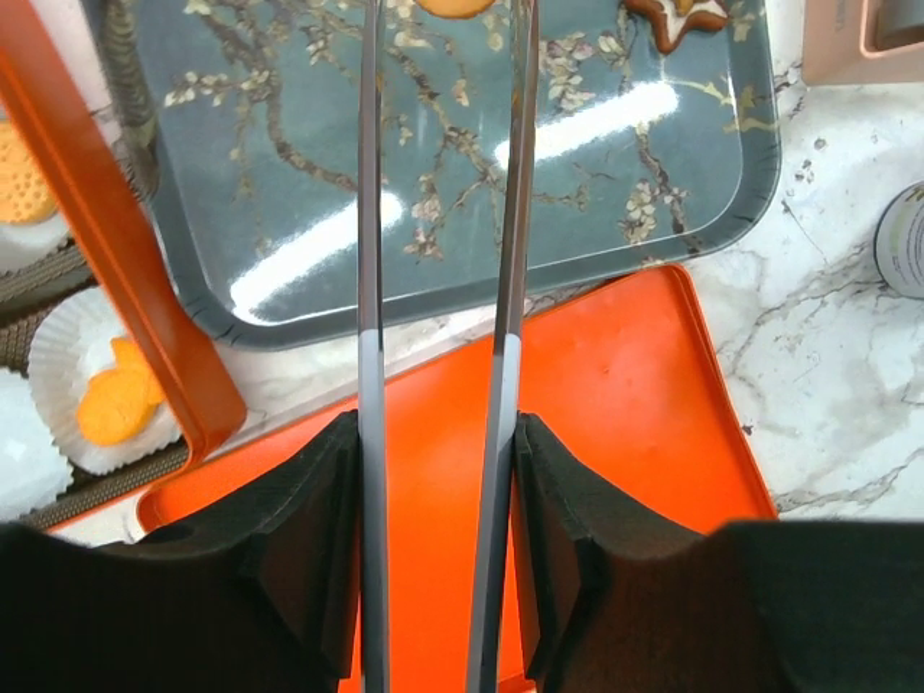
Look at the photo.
Is the orange cookie @ 117,410's width under 0.85 inches? (yes/no)
Answer: no
